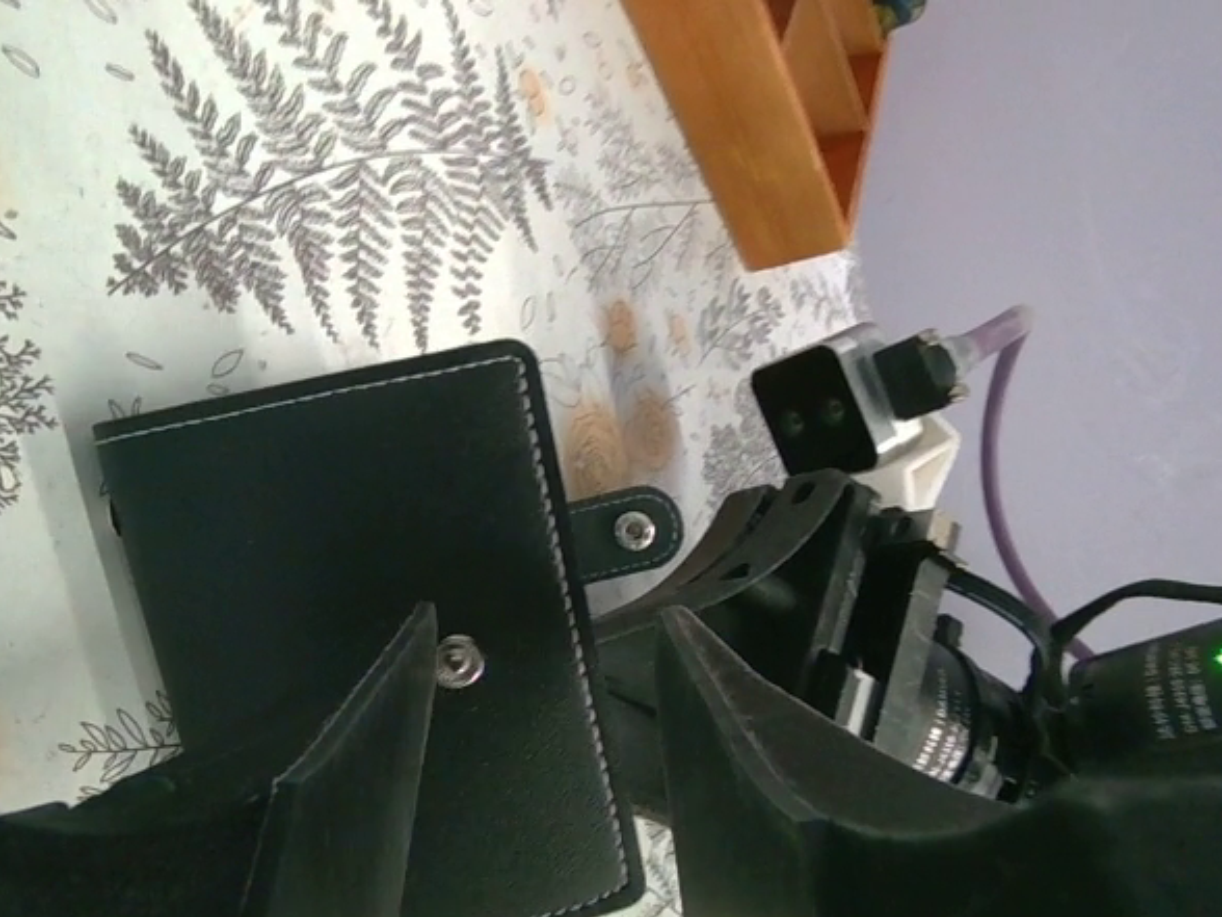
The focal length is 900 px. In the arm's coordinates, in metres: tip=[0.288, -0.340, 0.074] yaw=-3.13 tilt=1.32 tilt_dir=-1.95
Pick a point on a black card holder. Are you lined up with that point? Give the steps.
Black card holder: at (331, 500)
Spot straight below the gripper: (472, 626)
Offset right in the image: about -0.027 m
Offset up in the image: about 0.018 m
Image right, in the arm's axes = (cos(yaw), sin(yaw)) = (cos(-3.13), sin(-3.13)) = (-1.000, -0.012)
Image up, in the arm's axes = (-sin(yaw), cos(yaw)) = (0.012, -1.000)
Move = offset right * image right + offset up * image up = -0.027 * (-1.000, -0.012) + 0.018 * (0.012, -1.000) = (0.027, -0.018) m
New position = tip + move = (0.288, -0.340) + (0.027, -0.018) = (0.315, -0.358) m
Length of the move = sqrt(0.027^2 + (-0.018)^2) = 0.032 m
Lined up (within 0.02 m)? 0.032 >= 0.02, so no
